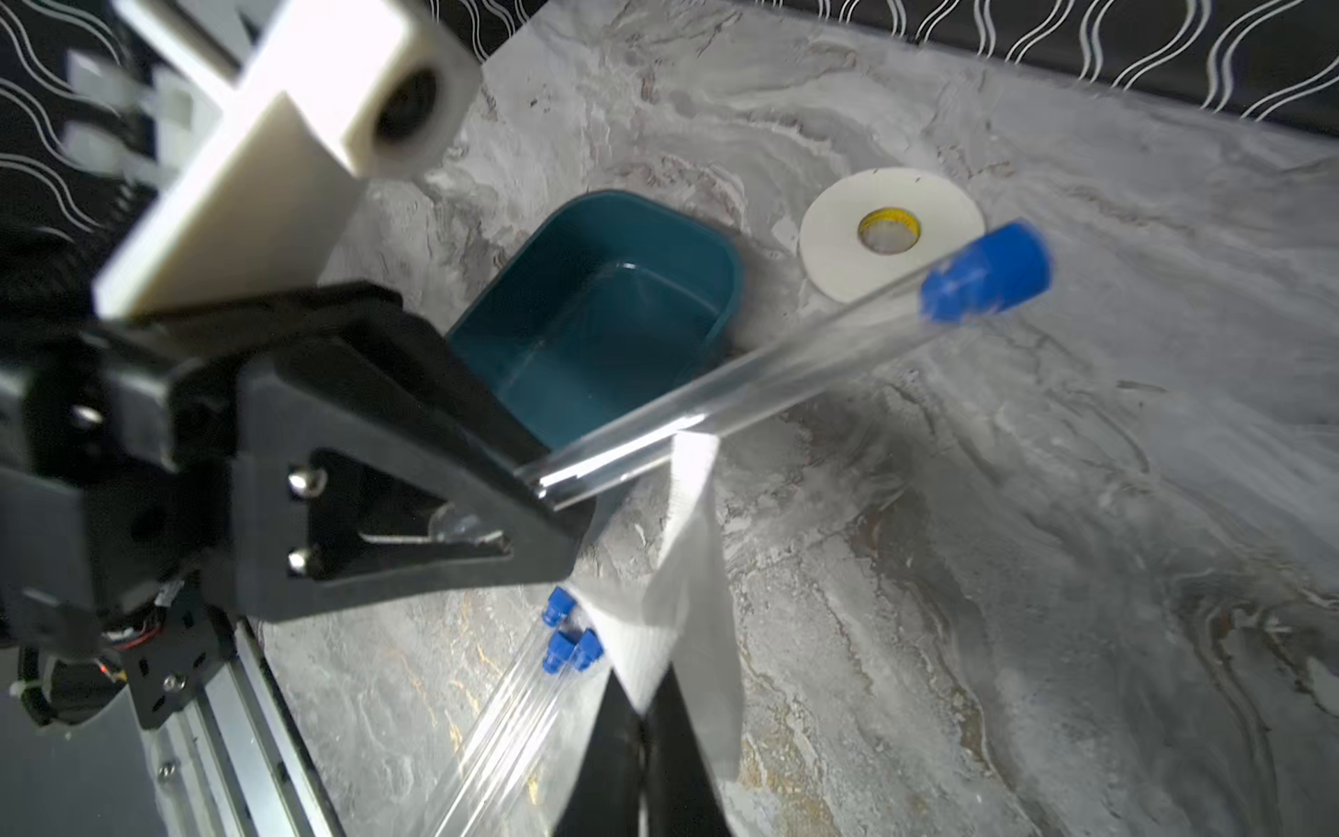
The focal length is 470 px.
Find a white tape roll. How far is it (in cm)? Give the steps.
Position in the image: (904, 201)
Edge pixels: (802, 261), (959, 188)
Apparent span = sqrt((959 - 802)**2 + (261 - 188)**2) = 173 px
Real span ~ 12.2 cm
Distance = focal length * real span / apparent span = 470 * 12.2 / 173 = 33.1 cm
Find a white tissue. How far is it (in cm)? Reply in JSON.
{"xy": [648, 643], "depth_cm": 8.5}
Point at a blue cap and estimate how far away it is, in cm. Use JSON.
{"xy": [997, 271], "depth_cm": 8.9}
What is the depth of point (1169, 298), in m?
0.289
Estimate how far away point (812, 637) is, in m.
0.264
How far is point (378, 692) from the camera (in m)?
0.308
